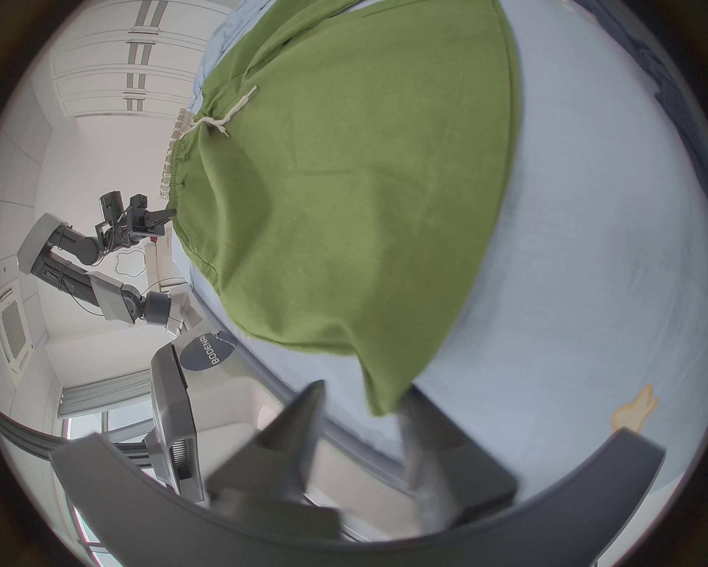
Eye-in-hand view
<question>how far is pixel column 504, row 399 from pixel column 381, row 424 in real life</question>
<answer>7 centimetres.</answer>
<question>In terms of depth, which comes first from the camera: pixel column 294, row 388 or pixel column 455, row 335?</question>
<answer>Pixel column 455, row 335.</answer>
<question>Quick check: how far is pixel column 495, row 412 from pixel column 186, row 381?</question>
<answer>26 centimetres.</answer>
